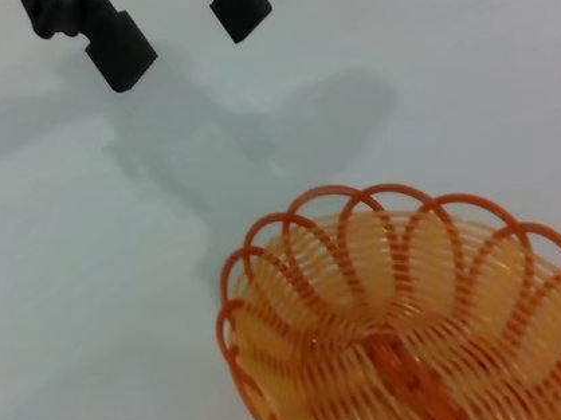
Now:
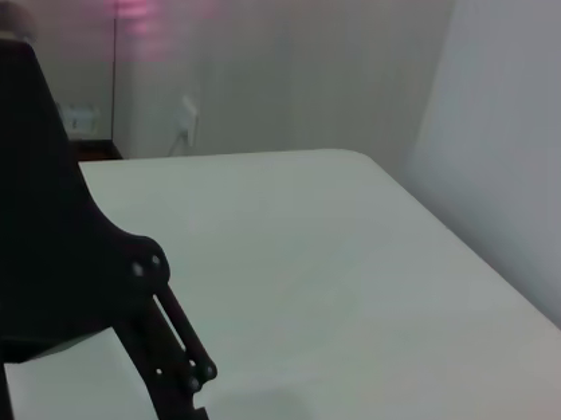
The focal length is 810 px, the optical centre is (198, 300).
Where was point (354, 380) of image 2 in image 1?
[392, 60]
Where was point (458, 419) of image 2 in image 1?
[496, 66]
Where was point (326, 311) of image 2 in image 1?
[357, 14]
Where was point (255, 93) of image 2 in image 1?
out of view
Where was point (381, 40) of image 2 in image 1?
out of view
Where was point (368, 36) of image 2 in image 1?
out of view
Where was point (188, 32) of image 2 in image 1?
out of view
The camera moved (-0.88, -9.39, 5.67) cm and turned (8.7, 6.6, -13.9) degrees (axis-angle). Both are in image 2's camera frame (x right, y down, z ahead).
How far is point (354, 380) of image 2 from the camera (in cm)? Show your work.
Same point in image 1: (392, 60)
Lens distortion: small
Without the rotation = (392, 60) rotated by (-8.7, -6.6, 13.9) degrees = (327, 231)
Shift in y = 231 - 380 = -149 px
Pixels from centre = 231 - 300 = -69 px
Depth = (focal length * move down - pixels from centre * move ahead) / shift = (810 * (-9.39) - (-69) * 5.67) / (-149) = (-7605.9 - (-391.23)) / (-149) = -7214.67 / (-149) = 48.4 cm
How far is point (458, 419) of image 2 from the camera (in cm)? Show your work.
Same point in image 1: (496, 66)
Lens distortion: small
Without the rotation = (496, 66) rotated by (-8.7, -6.6, 13.9) degrees = (418, 262)
Shift in y = 262 - 419 = -157 px
Pixels from centre = 262 - 300 = -38 px
Depth = (focal length * move down - pixels from centre * move ahead) / shift = (810 * (-9.39) - (-38) * 5.67) / (-157) = (-7605.9 - (-215.46)) / (-157) = -7390.44 / (-157) = 47.1 cm
